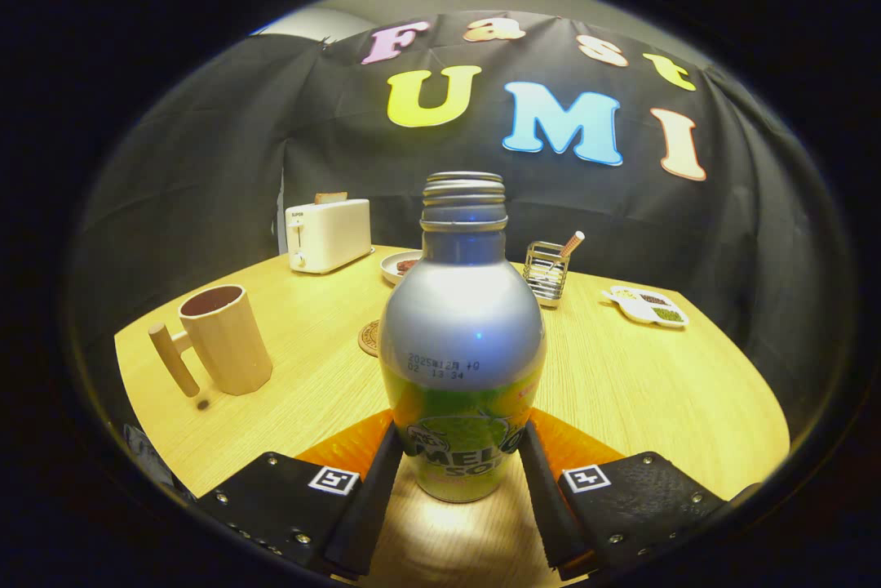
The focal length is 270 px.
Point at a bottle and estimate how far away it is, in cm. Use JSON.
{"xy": [462, 343], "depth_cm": 7.8}
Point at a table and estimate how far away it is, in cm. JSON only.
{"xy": [649, 384], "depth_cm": 23.5}
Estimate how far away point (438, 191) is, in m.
0.08
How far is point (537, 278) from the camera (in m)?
0.45
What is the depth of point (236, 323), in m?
0.18
